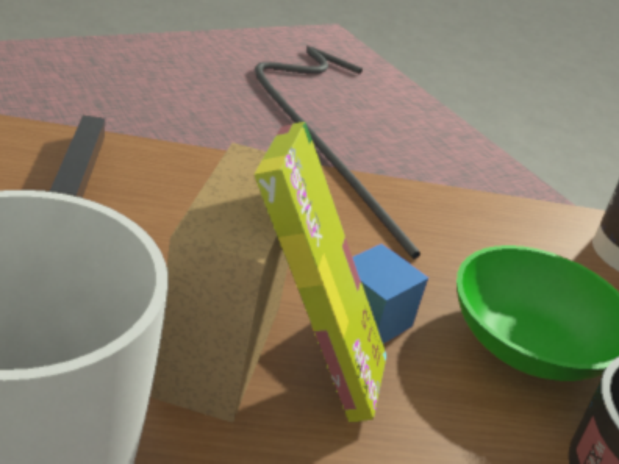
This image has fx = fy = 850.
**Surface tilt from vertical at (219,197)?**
Around 90°.

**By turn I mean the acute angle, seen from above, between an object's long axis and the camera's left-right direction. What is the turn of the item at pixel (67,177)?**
Around 88°.

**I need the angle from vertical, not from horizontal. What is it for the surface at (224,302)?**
Around 0°.

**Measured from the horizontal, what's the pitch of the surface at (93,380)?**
Around 89°.

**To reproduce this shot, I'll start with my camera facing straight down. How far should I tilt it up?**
Around 56°.

